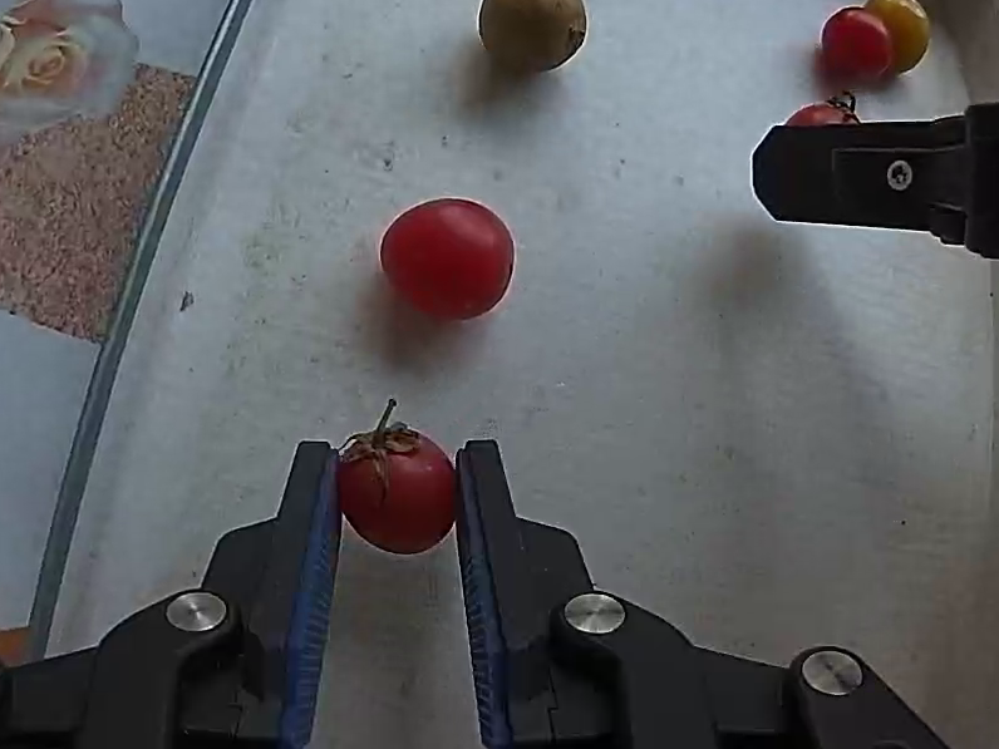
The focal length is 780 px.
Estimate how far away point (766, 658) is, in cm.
13.4
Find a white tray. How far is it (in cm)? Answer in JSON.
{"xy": [645, 413], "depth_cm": 14.8}
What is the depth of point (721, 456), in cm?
14.7
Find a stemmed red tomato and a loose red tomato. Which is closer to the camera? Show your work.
Stemmed red tomato: at (397, 491), depth ≈ 11.3 cm
Loose red tomato: at (447, 259), depth ≈ 13.5 cm
Comparison: 11.3 < 13.5
Closer to the camera: stemmed red tomato
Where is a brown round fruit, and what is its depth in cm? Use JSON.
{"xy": [532, 14], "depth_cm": 15.0}
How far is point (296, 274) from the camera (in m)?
0.151
